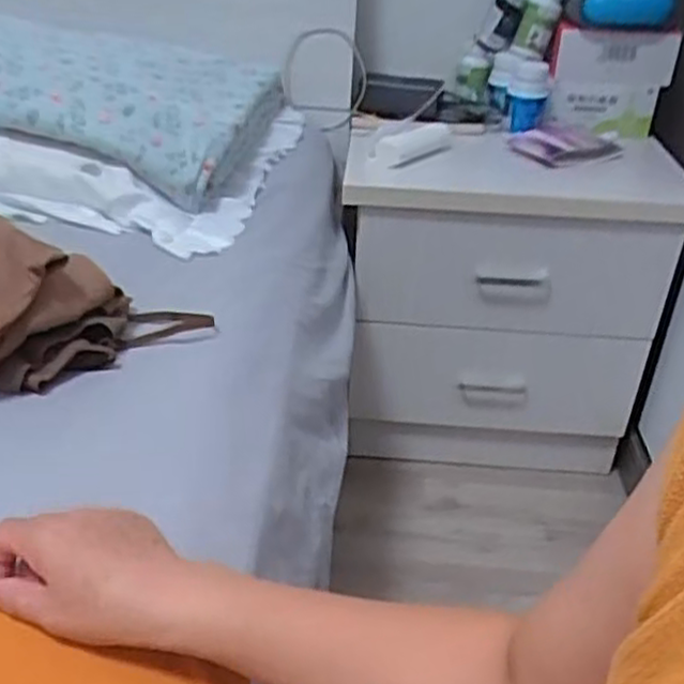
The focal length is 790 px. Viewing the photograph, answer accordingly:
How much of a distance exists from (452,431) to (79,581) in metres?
0.927

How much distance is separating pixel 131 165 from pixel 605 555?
735 mm

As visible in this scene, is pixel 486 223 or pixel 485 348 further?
pixel 485 348

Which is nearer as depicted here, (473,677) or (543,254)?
(473,677)

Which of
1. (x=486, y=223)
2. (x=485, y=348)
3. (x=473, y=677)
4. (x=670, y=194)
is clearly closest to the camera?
(x=473, y=677)

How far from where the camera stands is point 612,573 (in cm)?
32.4

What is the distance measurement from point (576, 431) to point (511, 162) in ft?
1.423

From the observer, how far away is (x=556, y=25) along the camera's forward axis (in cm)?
122.2

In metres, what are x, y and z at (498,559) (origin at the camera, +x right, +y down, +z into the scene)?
(0.230, 0.320, 1.160)

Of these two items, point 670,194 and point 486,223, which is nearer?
point 486,223

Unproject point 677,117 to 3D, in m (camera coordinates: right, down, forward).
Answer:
(0.517, -0.346, 1.264)

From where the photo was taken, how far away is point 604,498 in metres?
1.267

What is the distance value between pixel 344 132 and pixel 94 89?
500 millimetres

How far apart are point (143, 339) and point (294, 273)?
0.243 metres

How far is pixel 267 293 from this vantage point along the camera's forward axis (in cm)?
82.9

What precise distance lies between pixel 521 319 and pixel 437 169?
246 millimetres

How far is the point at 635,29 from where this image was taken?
3.933 ft

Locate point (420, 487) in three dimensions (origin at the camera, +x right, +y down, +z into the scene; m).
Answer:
(0.126, 0.236, 1.278)

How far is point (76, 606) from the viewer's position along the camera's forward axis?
0.412 m

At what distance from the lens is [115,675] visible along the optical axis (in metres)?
0.418

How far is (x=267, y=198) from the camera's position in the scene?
3.283 feet

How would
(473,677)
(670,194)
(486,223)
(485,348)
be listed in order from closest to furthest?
(473,677), (486,223), (485,348), (670,194)

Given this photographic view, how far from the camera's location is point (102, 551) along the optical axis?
0.420 metres
